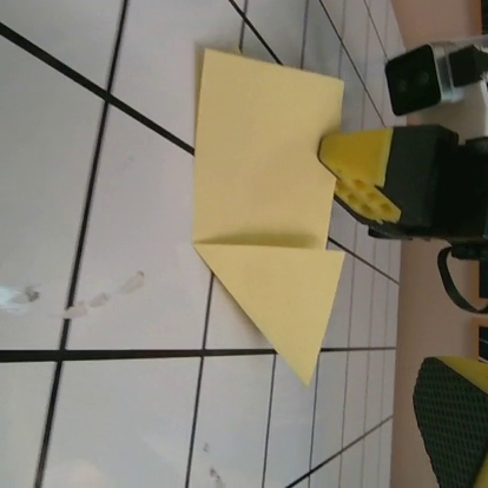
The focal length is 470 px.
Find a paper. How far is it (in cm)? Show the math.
Location: (263, 186)
Opposite edges: (266, 336), (272, 64)
Apparent size = √((272 − 266)² + (336 − 64)²) = 272 px
Real size ≈ 15.6 cm
Distance from the camera = focal length × real size / apparent size = 470 × 15.6 / 272 = 27.0 cm
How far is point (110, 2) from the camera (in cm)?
18.7
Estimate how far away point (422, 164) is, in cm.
26.5
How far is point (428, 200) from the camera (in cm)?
26.9
